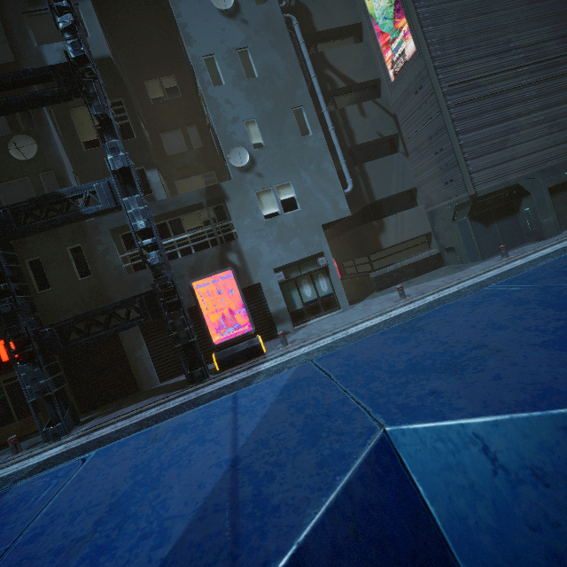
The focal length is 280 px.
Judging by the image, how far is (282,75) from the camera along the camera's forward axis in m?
12.5

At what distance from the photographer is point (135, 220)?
9.36 metres

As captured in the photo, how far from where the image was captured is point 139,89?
1576cm

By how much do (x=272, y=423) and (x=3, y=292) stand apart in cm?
1196

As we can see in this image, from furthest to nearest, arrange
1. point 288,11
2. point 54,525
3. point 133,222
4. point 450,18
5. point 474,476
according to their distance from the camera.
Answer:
point 288,11, point 450,18, point 133,222, point 54,525, point 474,476

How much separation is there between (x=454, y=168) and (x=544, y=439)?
48.5 feet

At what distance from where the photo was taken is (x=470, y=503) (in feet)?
2.45

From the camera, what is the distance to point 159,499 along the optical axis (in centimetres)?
95

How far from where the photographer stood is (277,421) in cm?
118

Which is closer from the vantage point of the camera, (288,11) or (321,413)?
(321,413)

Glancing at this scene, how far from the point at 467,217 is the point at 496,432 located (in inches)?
588

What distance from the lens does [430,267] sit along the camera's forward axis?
15008 mm

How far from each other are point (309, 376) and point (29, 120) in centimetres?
1526

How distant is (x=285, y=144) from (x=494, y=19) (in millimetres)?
10863

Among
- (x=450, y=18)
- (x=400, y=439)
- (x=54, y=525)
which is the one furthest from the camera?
(x=450, y=18)

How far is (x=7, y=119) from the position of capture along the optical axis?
10680mm

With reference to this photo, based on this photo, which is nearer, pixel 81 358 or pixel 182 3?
pixel 81 358

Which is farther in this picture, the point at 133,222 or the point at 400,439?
the point at 133,222

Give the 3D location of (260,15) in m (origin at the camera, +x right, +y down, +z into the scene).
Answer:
(-0.99, -11.71, 12.38)

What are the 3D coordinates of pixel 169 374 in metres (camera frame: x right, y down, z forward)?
(-4.62, 3.69, 11.51)

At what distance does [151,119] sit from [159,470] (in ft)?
62.4

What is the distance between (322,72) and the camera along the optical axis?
14.4m

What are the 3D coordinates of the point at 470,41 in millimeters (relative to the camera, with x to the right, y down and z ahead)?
(8169, -10563, 12359)
